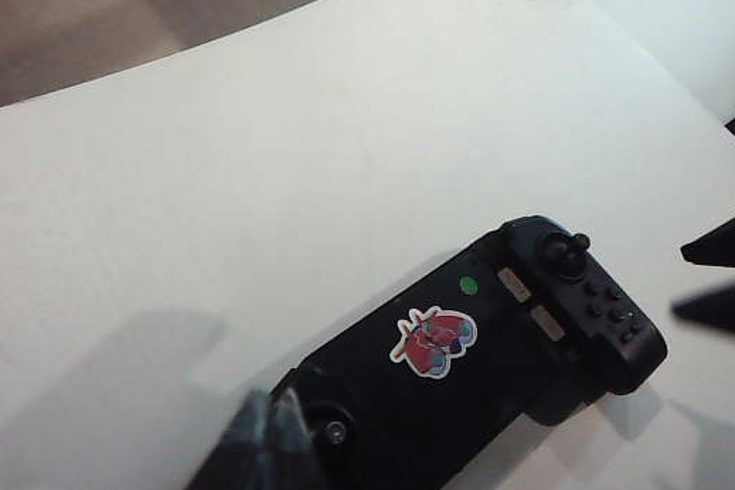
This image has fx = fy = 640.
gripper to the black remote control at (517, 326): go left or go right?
right
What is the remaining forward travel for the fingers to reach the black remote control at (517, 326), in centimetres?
19.6 centimetres
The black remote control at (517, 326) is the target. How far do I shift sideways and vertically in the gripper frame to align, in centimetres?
right: 10.6 centimetres, down: 16.5 centimetres
